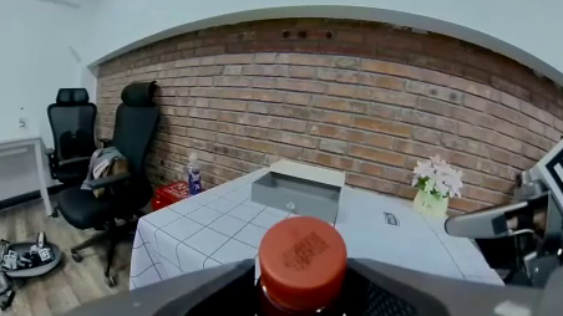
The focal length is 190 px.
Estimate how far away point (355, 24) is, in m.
0.644
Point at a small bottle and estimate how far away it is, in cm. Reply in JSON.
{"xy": [303, 251], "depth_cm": 7.8}
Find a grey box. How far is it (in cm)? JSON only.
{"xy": [269, 189], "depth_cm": 48.8}
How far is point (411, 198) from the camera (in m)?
0.701
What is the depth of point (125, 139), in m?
1.002
